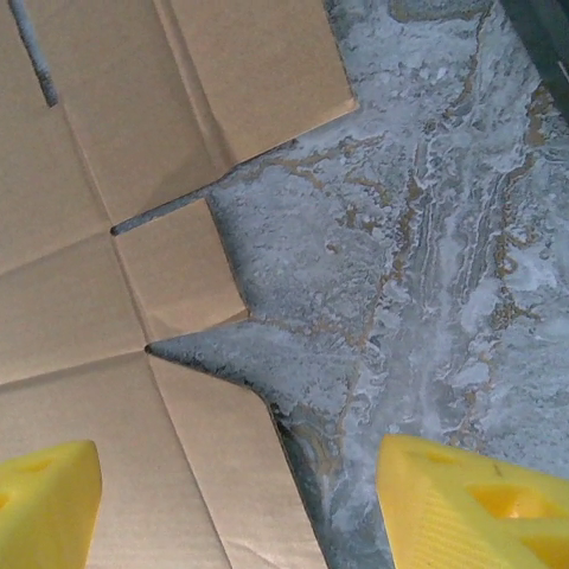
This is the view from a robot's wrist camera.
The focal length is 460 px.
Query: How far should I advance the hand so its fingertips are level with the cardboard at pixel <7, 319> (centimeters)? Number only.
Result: 12.4
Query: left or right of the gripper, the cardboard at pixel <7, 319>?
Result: left
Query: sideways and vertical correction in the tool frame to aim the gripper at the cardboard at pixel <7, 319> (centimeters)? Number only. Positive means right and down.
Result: -10.9, 3.7
